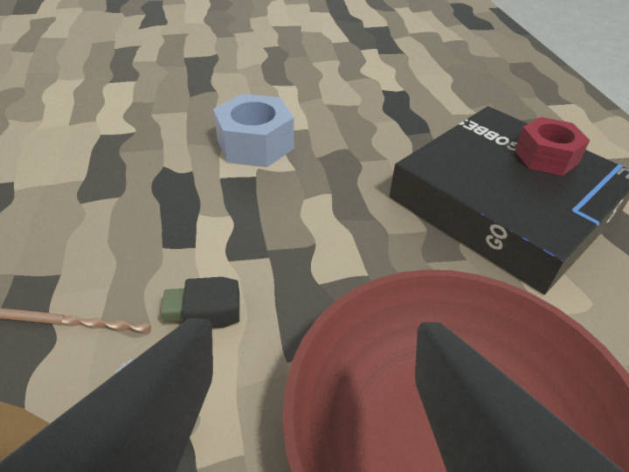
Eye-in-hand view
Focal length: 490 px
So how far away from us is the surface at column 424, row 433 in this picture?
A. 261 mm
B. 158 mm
B
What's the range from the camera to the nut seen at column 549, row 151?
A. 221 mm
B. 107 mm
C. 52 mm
A
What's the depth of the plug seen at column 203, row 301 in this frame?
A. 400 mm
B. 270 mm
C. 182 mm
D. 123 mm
C
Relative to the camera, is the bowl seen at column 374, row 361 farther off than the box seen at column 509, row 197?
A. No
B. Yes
A
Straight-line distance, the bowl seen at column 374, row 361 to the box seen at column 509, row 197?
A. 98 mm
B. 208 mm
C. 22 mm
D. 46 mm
A
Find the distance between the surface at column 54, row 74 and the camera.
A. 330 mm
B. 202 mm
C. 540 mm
A
